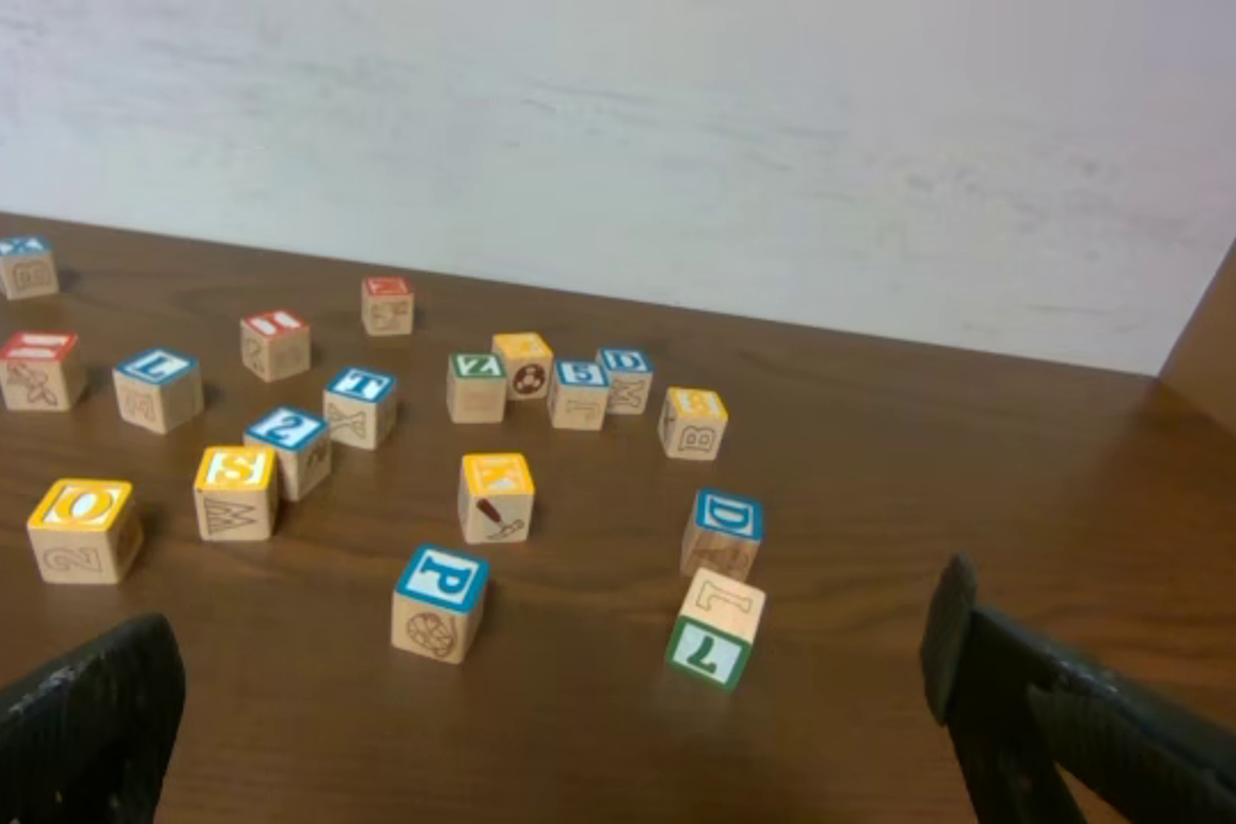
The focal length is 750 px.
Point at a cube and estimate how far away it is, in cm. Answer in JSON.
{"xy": [442, 582], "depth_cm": 28.3}
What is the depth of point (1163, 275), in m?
0.61
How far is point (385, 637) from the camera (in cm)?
29.5
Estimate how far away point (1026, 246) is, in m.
0.59
